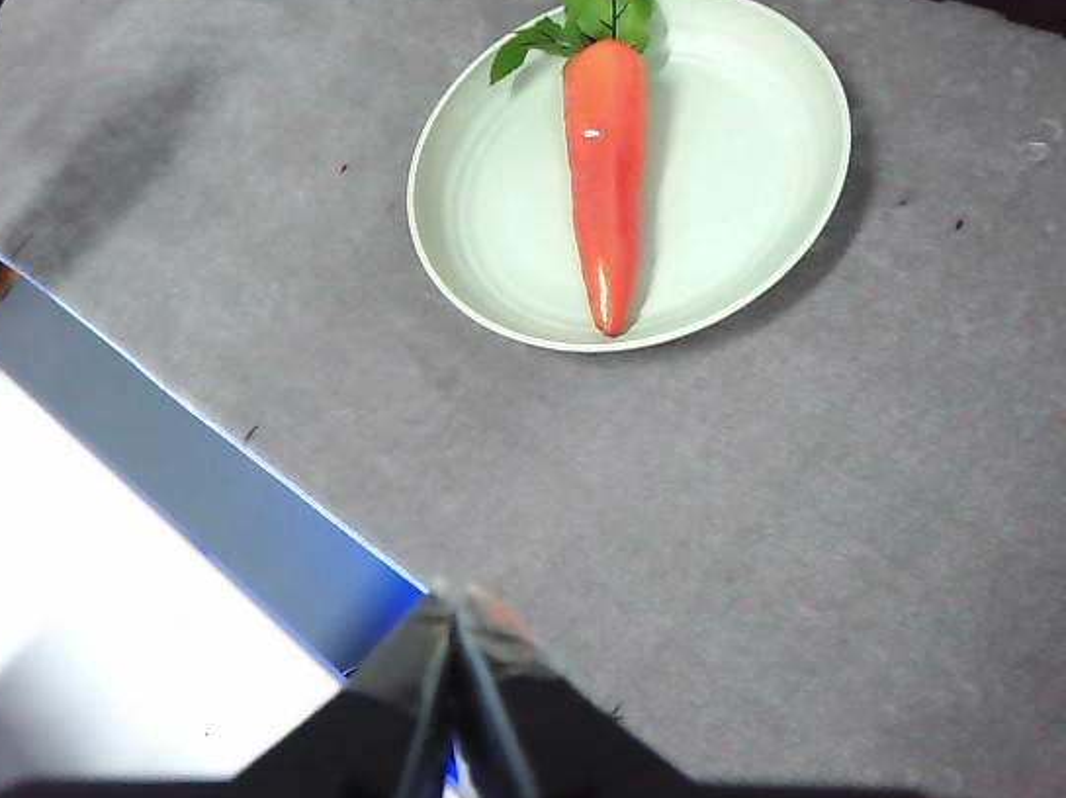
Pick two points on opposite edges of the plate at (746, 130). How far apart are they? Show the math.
True size ~ 19.4 cm
Edges: (418, 249), (844, 99)
Size in the image = sqrt((844 - 418)**2 + (249 - 99)**2) = 452 px
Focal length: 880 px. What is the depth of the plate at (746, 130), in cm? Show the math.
Depth = focal length * true size / size in the image = 880 * 19.4 / 452 = 37.8 cm
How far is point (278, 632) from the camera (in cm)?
44.7
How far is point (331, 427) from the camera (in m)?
0.420
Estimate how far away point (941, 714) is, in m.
0.304
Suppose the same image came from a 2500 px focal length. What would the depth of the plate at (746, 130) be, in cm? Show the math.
Depth = focal length * true size / size in the image = 2500 * 19.4 / 452 = 107.3 cm
